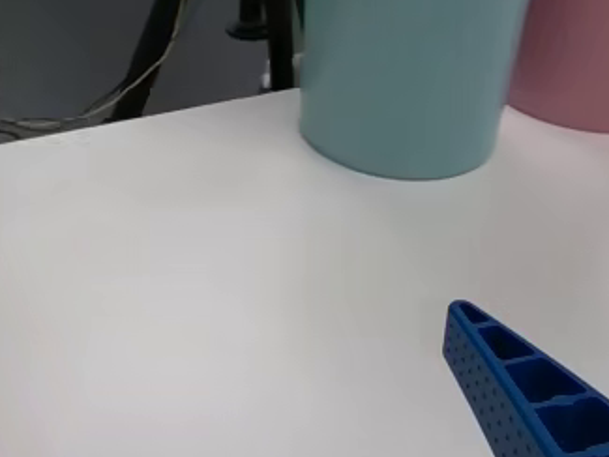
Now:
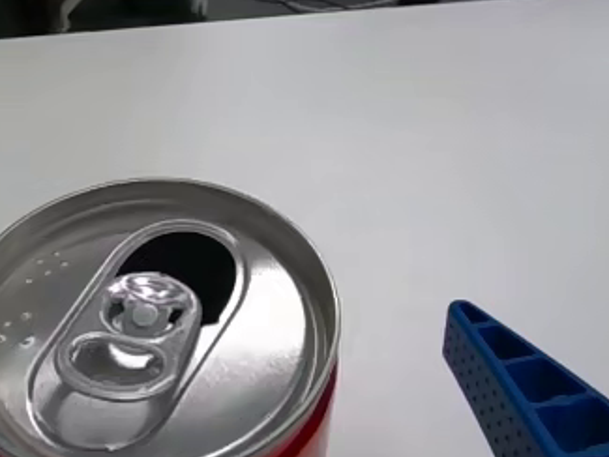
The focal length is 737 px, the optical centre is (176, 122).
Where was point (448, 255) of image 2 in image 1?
[46, 293]
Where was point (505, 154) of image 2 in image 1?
[95, 228]
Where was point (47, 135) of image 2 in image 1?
out of view
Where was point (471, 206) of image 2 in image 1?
[66, 263]
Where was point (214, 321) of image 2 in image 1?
out of view
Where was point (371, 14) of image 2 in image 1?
[35, 141]
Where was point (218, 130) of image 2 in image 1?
out of view
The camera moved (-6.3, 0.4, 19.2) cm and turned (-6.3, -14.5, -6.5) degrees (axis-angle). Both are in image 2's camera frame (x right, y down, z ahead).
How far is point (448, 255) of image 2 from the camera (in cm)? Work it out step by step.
Same point in image 1: (46, 293)
Lens distortion: small
Corrected for the turn = (46, 293) rotated by (6.3, 14.5, 6.5) degrees = (221, 203)
Disparity in x = 221 − 448 = -227 px
Pixels from centre = 221 − 176 = 45 px
Depth = (focal length × move right − pixels from centre × move ahead) ÷ disparity = (737 × (-6.3) − 45 × 19.2) ÷ (-227) = (-4643.1 − 864) ÷ (-227) = -5507.1 ÷ (-227) = 24.3 cm
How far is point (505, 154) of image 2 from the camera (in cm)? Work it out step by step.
Same point in image 1: (95, 228)
Lens distortion: small
Corrected for the turn = (95, 228) rotated by (6.3, 14.5, 6.5) degrees = (275, 147)
Disparity in x = 275 − 505 = -230 px
Pixels from centre = 275 − 176 = 99 px
Depth = (focal length × move right − pixels from centre × move ahead) ÷ disparity = (737 × (-6.3) − 99 × 19.2) ÷ (-230) = (-4643.1 − 1900.8) ÷ (-230) = -6543.9 ÷ (-230) = 28.5 cm
